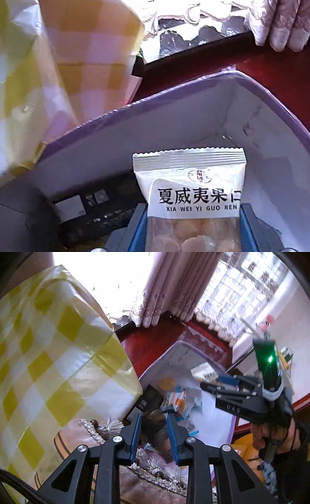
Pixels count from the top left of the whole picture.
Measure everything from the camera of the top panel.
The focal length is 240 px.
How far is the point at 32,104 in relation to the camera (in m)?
0.185

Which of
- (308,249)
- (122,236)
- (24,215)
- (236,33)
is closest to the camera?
(122,236)

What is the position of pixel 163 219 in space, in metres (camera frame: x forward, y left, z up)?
(0.104, -0.003, -0.043)

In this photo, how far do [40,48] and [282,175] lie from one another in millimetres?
275

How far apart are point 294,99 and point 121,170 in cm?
94.8

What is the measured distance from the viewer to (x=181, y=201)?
0.106 metres

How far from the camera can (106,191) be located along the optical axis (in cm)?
26.3

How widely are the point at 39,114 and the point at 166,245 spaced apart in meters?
0.150

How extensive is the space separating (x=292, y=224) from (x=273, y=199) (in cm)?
3.8

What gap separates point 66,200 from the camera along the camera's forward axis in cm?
25.2

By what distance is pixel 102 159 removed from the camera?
246mm

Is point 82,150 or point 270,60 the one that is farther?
point 270,60

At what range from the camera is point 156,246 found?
10.0 cm

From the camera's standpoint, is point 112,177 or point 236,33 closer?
point 112,177

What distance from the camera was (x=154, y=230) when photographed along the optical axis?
0.340 ft

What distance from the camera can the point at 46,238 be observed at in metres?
0.237

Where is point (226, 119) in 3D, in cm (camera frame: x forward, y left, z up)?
(27.9, -8.6, 0.9)
